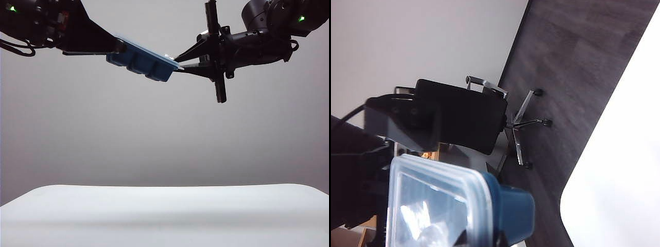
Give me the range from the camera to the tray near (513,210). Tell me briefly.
Roughly 0.12 m from the viewpoint.
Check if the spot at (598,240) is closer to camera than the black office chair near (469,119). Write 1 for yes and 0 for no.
1
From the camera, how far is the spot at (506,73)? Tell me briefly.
Roughly 3.62 m from the viewpoint.
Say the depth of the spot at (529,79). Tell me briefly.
About 2.86 m from the camera.
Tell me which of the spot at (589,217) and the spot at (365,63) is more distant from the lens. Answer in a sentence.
I think the spot at (365,63).
